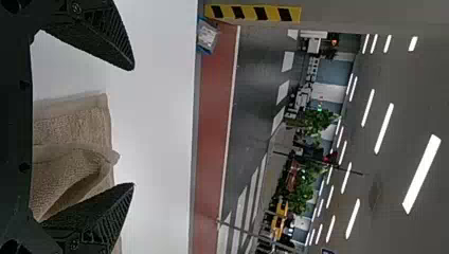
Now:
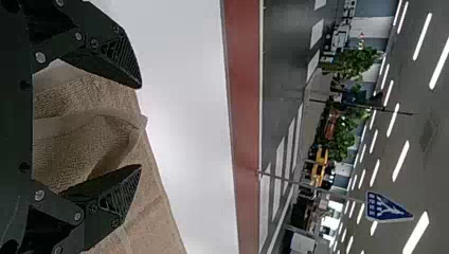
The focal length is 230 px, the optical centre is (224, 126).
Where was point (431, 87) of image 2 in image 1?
[376, 151]
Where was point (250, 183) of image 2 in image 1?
[208, 233]
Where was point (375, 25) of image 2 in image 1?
[332, 92]
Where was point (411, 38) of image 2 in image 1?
[360, 107]
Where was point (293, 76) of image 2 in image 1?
[259, 128]
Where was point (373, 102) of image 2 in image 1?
[329, 159]
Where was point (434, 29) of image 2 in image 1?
[376, 102]
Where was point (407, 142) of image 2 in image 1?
[358, 200]
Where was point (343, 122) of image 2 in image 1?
[303, 175]
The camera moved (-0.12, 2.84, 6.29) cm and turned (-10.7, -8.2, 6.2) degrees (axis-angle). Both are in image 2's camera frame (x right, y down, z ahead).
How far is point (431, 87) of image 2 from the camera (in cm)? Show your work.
In image 1: (376, 151)
Lens distortion: small
Corrected for the turn = (376, 151) rotated by (10.7, 8.2, -6.2) degrees = (429, 88)
Disparity in x = 429 - 431 = -2 px, too small to triangulate
Depth ≈ 495.5 cm
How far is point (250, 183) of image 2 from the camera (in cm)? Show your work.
In image 1: (208, 233)
Lens distortion: small
Corrected for the turn = (208, 233) rotated by (10.7, 8.2, -6.2) degrees = (250, 184)
Disparity in y = 184 - 183 = 1 px, too small to triangulate
Depth ≈ 363.9 cm
